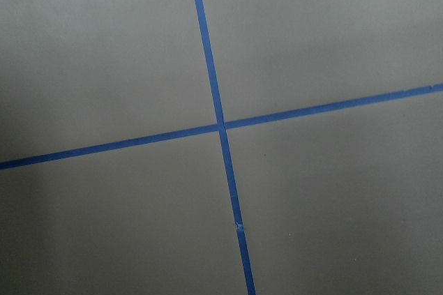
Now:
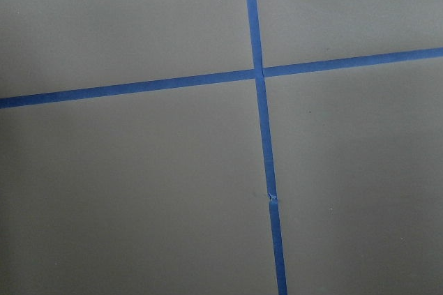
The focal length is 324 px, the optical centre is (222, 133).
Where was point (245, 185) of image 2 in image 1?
[217, 216]
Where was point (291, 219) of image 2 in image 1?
[256, 243]
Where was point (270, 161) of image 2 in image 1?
[235, 196]
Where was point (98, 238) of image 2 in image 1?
[104, 261]
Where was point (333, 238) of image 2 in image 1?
[293, 260]
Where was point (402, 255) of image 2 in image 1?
[356, 274]
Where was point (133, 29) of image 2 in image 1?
[124, 100]
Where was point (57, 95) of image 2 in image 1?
[72, 152]
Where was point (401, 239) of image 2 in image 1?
[354, 260]
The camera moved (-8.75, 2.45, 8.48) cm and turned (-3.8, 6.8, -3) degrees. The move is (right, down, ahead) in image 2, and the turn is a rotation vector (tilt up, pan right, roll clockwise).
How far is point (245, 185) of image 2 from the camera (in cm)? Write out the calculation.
Match in image 1: (217, 216)
Lens distortion: small
With the camera's turn undone = (217, 216) rotated by (3.8, -6.8, 3) degrees = (175, 193)
Parallax in x = 175 - 245 = -70 px
Pixels from centre = 175 - 222 = -47 px
Depth = (focal length * move right - pixels from centre * move ahead) / parallax = (324 * (-8.75) - (-47) * 8.48) / (-70) = (-2835 - (-398.56)) / (-70) = -2436.44 / (-70) = 34.8 cm
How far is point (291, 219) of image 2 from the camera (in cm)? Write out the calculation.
Match in image 1: (256, 243)
Lens distortion: small
With the camera's turn undone = (256, 243) rotated by (3.8, -6.8, 3) degrees = (212, 220)
Parallax in x = 212 - 291 = -79 px
Pixels from centre = 212 - 222 = -10 px
Depth = (focal length * move right - pixels from centre * move ahead) / parallax = (324 * (-8.75) - (-10) * 8.48) / (-79) = (-2835 - (-84.8)) / (-79) = -2750.2 / (-79) = 34.8 cm
